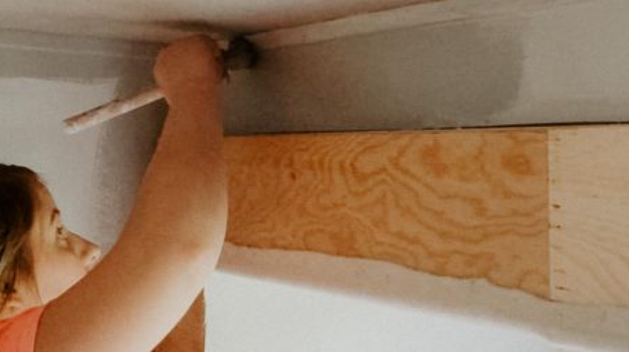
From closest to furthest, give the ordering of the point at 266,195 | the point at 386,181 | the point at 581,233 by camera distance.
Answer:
the point at 581,233
the point at 386,181
the point at 266,195

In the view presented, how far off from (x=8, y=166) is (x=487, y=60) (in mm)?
788

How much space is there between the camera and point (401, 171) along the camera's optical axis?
1207 millimetres

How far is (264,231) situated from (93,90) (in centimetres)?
51

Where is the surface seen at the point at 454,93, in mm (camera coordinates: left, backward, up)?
(-202, -1249, 120)

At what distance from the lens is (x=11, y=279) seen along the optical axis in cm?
130

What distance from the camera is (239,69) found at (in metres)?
1.68

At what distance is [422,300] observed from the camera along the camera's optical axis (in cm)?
115

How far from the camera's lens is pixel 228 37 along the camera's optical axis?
64.4 inches

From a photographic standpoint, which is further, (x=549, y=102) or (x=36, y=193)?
(x=36, y=193)

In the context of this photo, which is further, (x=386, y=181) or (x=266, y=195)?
(x=266, y=195)

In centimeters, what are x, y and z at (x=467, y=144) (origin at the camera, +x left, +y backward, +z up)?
(-20, -110, 4)

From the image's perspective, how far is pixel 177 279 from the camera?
1067mm

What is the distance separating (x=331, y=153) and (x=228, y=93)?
0.44 meters

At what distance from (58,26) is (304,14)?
20.1 inches

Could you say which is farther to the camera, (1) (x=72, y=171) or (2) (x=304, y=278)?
(1) (x=72, y=171)

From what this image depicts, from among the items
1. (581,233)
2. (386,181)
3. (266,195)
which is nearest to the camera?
(581,233)

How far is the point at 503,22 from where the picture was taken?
1179 millimetres

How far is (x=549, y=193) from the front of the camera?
99cm

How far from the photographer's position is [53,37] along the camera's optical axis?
166 cm

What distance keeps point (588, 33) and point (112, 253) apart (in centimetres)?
65

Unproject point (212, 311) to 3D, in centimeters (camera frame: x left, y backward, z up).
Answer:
(21, -175, -28)

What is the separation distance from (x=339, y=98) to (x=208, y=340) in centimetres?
61
